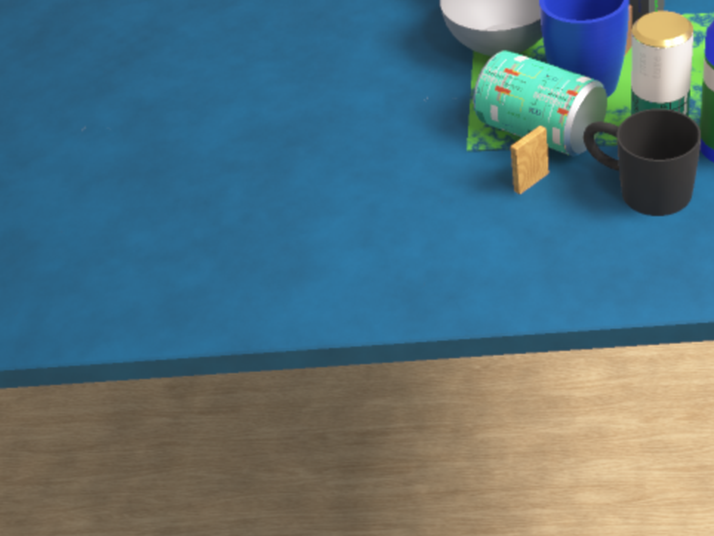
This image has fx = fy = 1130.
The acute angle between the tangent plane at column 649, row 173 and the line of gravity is 3 deg.
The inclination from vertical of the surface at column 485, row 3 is 38 deg.
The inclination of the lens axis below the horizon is 45 deg.
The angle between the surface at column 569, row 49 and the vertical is 3 deg.
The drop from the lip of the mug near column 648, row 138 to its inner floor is 6 cm.
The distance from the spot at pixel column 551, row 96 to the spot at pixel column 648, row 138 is 10 cm.
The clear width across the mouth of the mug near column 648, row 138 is 7 cm.
